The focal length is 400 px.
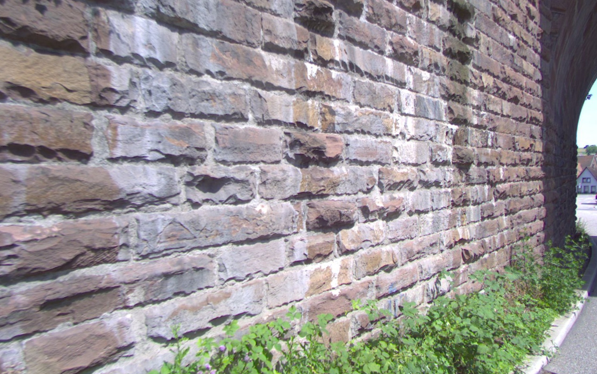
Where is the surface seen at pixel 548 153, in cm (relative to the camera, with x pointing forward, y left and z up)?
(667, -397, 51)

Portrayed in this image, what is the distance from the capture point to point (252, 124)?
216 centimetres

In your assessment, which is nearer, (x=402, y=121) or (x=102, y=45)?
(x=102, y=45)

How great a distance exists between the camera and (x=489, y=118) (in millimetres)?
4747

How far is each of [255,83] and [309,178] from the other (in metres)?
0.68

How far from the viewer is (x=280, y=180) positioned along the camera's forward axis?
7.64 ft

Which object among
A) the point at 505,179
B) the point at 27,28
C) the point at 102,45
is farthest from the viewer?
the point at 505,179

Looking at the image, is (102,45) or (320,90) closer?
(102,45)

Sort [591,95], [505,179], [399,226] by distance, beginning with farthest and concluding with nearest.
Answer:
[591,95]
[505,179]
[399,226]

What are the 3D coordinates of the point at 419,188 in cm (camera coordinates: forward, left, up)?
(362, -107, -2)

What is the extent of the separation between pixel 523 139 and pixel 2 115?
6.08m

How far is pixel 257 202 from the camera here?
2.22 meters

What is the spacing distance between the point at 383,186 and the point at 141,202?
6.55 ft

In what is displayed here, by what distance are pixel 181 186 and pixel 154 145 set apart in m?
0.29

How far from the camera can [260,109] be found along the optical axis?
2227mm

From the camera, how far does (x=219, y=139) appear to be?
6.62 feet

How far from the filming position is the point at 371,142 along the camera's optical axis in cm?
303

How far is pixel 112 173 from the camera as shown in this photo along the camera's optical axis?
5.08 feet

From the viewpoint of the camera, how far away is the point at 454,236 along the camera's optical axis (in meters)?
4.14

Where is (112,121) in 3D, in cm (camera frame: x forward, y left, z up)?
(157, 75, 25)

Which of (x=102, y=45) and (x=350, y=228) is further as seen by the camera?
(x=350, y=228)

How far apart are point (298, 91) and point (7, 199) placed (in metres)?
1.64

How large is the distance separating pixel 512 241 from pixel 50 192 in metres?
5.66
